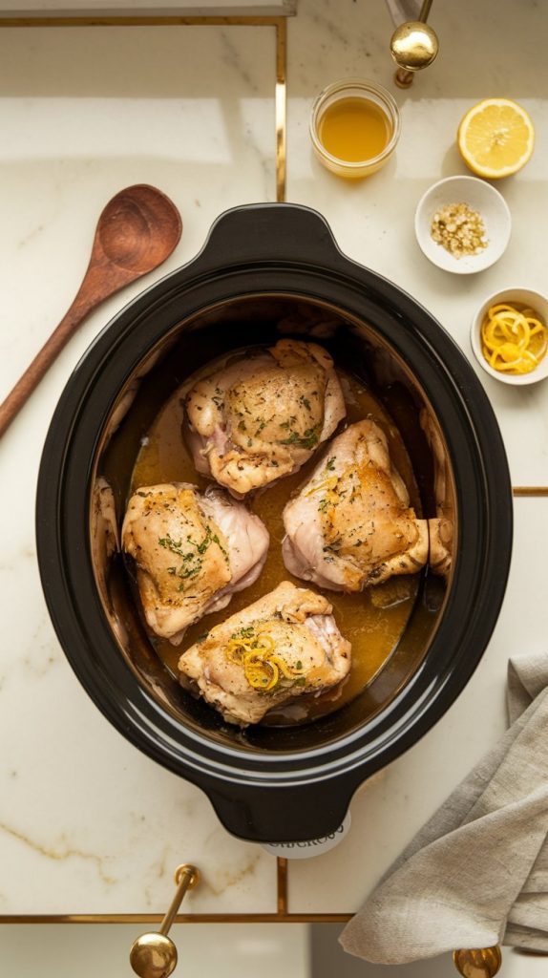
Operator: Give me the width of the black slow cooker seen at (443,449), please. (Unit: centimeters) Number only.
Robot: 29.7
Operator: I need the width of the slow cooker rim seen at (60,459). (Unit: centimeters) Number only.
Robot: 29.6
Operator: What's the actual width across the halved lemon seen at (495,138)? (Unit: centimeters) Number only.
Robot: 5.8
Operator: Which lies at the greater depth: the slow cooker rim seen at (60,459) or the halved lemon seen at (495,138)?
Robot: halved lemon
